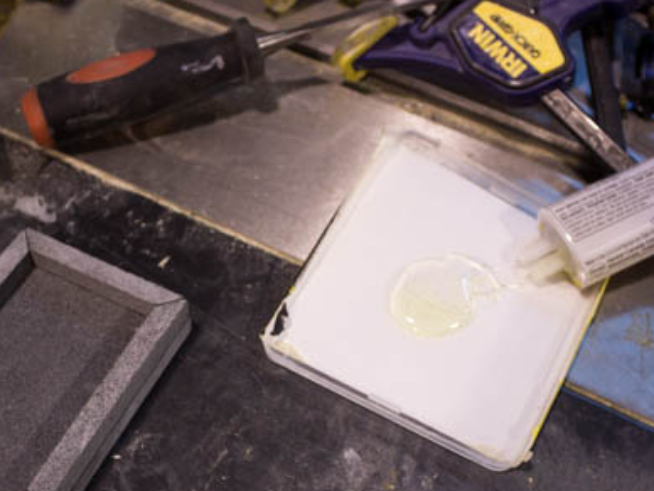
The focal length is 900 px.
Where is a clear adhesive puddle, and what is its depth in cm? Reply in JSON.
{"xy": [444, 294], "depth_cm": 40.2}
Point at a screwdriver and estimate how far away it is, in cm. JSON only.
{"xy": [177, 73], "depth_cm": 41.5}
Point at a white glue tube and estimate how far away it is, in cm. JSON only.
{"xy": [631, 216], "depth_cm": 38.0}
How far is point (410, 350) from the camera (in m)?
0.393
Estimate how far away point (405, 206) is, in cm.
42.0
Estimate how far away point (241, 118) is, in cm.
44.7
